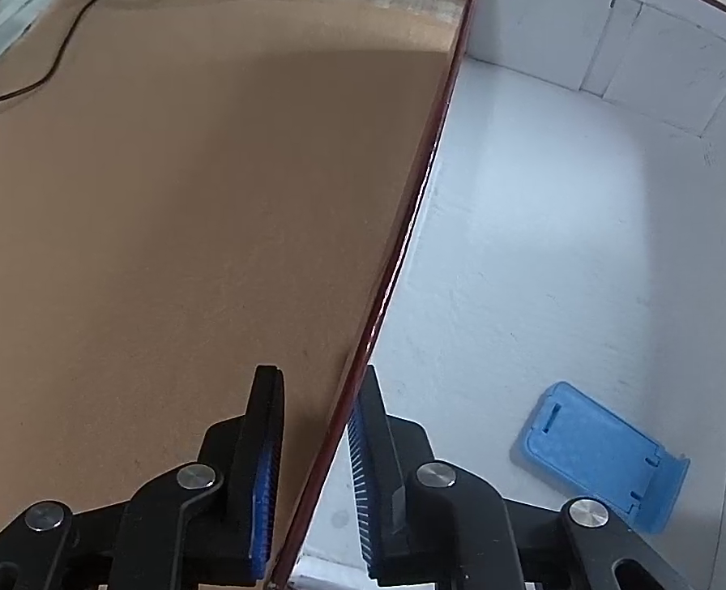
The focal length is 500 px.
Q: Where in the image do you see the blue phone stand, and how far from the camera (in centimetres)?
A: (604,455), 17.9 centimeters
